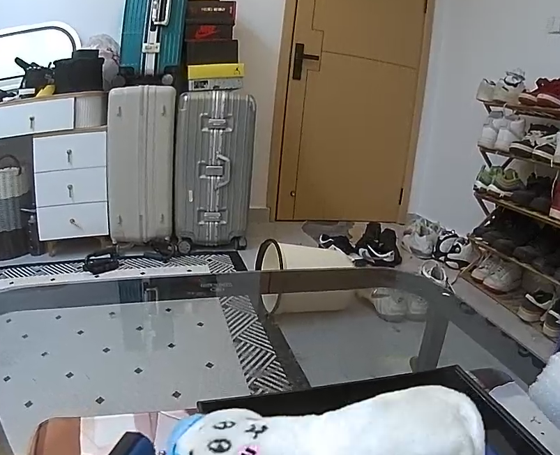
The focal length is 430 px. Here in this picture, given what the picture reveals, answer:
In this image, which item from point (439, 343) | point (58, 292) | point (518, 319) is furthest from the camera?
point (518, 319)

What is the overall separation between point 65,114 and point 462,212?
6.750 feet

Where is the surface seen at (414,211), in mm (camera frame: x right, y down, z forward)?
(864, -125, 2694)

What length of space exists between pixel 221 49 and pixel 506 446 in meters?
2.02

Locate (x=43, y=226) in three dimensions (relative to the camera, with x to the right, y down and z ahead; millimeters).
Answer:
(-1082, -54, 1763)

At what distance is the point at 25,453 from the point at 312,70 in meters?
2.39

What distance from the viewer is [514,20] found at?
1783 millimetres

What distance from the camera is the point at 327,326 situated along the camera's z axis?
49.8 cm

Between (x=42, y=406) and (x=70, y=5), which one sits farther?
(x=70, y=5)

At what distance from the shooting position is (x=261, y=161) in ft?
8.00

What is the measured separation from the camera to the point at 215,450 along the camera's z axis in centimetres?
9.5

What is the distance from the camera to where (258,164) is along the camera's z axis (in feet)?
8.01

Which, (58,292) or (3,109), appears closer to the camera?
(58,292)

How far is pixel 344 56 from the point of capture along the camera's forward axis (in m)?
2.37

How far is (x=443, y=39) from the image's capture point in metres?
2.34

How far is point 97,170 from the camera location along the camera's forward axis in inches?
69.56

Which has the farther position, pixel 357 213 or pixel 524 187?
pixel 357 213

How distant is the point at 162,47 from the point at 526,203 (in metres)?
1.65

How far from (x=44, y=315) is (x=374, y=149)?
2.37 meters

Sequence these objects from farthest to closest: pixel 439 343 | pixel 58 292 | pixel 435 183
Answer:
1. pixel 435 183
2. pixel 58 292
3. pixel 439 343

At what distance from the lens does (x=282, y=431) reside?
3.97 inches

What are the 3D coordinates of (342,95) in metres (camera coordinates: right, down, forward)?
(0.352, -0.786, 2.438)

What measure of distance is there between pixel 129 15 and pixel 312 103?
1.16 meters
